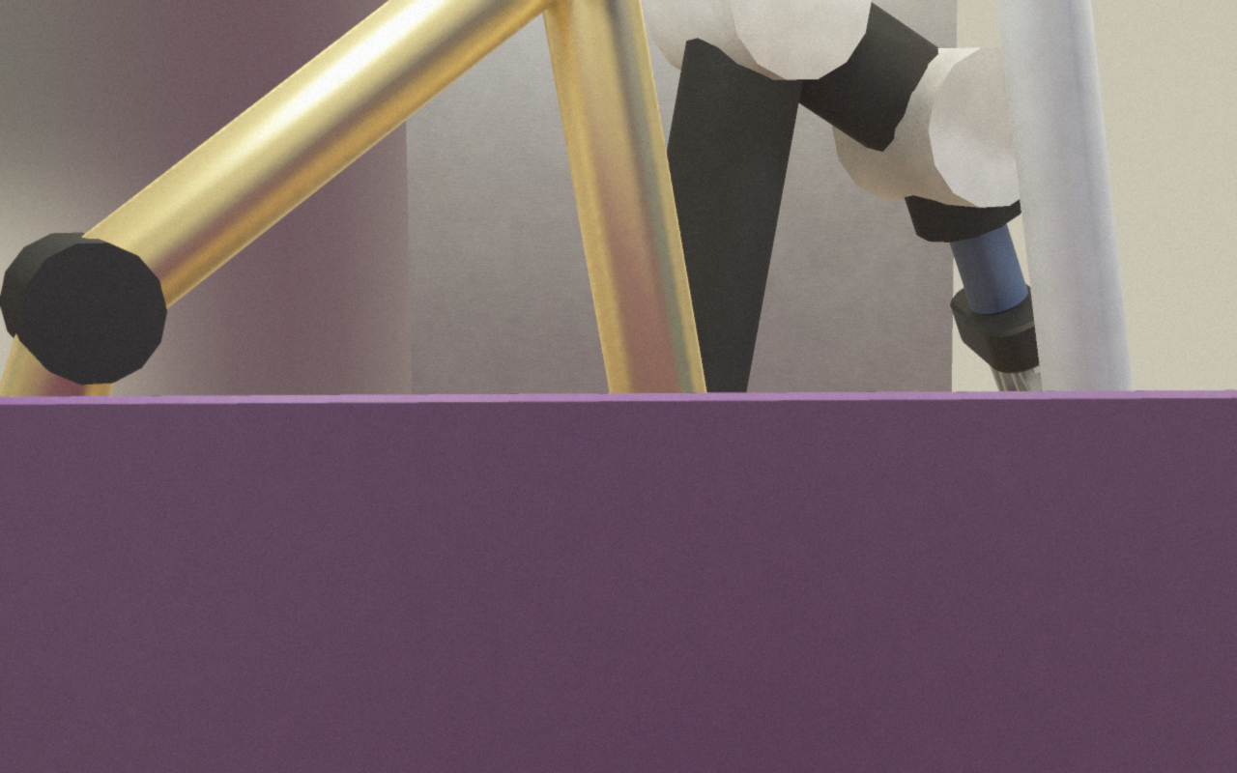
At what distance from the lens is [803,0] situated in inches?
57.29

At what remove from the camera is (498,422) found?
2.757 ft

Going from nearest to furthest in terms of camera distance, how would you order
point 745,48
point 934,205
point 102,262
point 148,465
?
point 148,465 < point 102,262 < point 745,48 < point 934,205

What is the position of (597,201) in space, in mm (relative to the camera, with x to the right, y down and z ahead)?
(-11, -101, 1213)

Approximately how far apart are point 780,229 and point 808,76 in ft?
3.44

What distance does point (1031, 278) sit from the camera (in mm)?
1358

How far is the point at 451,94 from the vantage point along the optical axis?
98.26 inches

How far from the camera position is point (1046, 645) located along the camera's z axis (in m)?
0.85

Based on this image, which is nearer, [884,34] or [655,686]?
[655,686]

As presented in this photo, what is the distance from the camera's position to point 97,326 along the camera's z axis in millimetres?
1079

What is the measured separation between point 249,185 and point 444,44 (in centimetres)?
12.6

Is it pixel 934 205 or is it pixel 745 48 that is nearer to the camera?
pixel 745 48

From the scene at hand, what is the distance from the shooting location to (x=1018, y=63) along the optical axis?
1.31 m

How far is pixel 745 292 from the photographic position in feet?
4.87

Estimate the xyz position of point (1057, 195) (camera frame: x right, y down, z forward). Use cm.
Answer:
(26.1, -11.3, 132.4)

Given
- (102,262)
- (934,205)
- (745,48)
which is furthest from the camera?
(934,205)

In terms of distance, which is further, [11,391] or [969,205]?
[969,205]

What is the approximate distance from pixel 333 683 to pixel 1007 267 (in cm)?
84.7

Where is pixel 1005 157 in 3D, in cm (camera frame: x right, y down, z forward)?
(26.2, -15.6, 151.0)

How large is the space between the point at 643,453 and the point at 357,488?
4.30 inches

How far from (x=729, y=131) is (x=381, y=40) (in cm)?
38.0

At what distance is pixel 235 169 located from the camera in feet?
3.65

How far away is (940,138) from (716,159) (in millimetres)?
151
